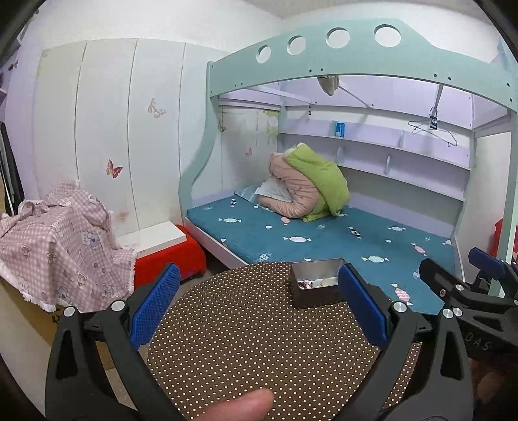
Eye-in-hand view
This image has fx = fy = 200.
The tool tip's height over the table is 0.28 meters.
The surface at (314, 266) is 0.05 meters above the table.
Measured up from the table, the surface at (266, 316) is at 0.00 meters.
